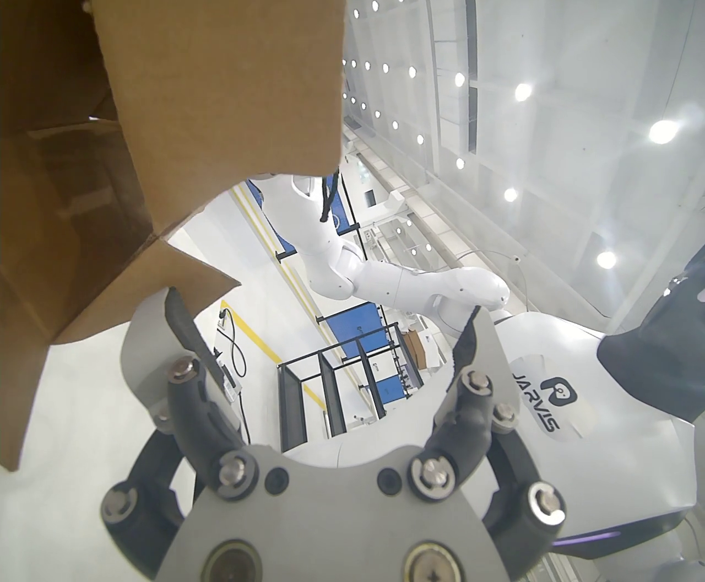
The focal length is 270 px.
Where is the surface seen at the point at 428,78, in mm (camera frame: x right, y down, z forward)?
(1603, -3806, 4426)

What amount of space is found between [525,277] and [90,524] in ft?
17.91

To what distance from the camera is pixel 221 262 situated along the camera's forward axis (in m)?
2.00

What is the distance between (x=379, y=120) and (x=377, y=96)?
0.51 m

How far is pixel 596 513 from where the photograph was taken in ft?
0.74

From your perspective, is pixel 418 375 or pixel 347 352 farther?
pixel 347 352

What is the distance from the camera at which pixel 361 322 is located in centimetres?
412.3

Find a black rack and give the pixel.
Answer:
[330,385]

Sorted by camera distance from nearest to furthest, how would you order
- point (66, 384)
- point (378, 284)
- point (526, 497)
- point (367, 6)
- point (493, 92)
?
point (526, 497) < point (66, 384) < point (378, 284) < point (493, 92) < point (367, 6)

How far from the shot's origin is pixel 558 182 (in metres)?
3.34

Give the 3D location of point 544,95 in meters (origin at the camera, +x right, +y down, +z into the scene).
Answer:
(2.534, -2.448, 2.973)

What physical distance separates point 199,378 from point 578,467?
0.35 m

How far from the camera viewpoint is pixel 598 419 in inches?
9.97

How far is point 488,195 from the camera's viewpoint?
457.1 centimetres

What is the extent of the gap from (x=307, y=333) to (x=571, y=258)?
390.1 cm

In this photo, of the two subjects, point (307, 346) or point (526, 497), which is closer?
point (526, 497)

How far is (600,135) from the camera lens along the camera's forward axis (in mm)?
2640

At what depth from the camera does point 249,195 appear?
9.779 ft
